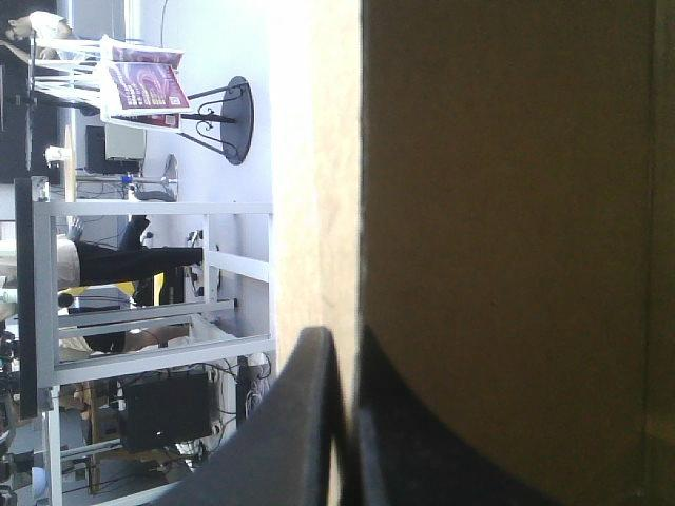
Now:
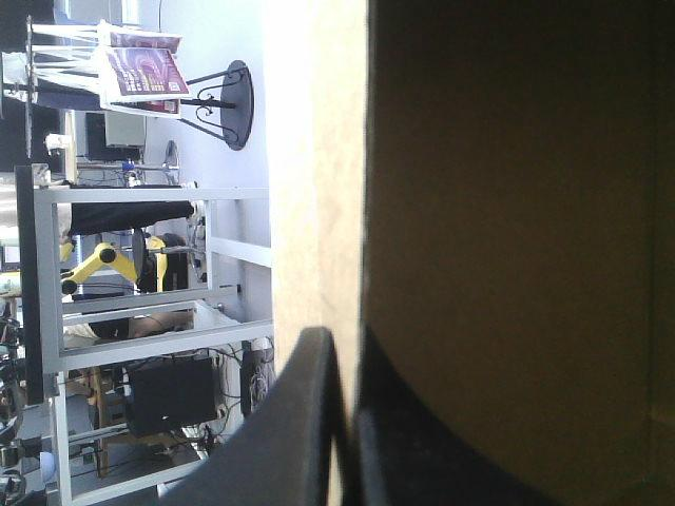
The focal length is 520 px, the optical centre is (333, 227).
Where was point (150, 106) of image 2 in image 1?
[150, 120]
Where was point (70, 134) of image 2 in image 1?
[69, 147]
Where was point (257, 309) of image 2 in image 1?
[254, 324]
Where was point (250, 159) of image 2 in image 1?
[249, 174]
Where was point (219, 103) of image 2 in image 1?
[220, 118]
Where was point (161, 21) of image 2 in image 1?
[164, 37]
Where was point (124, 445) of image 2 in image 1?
[118, 461]
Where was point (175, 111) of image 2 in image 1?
[175, 125]
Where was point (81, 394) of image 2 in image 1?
[75, 409]
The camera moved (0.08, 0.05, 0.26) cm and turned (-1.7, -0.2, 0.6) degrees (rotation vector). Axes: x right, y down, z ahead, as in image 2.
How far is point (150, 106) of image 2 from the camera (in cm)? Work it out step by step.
Match in image 1: (150, 120)
Lens distortion: small
With the camera's turn undone = (150, 120) rotated by (1.7, 0.2, -0.6) degrees = (150, 106)
Disparity in x = 150 − 150 = 0 px, too small to triangulate
Depth by eye ≈ 219.1 cm
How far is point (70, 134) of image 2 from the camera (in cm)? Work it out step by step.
Match in image 1: (69, 147)
Lens distortion: small
With the camera's turn undone = (69, 147) rotated by (1.7, 0.2, -0.6) degrees = (69, 134)
Disparity in x = 69 − 70 = -1 px, too small to triangulate
Depth by eye ≈ 313.6 cm
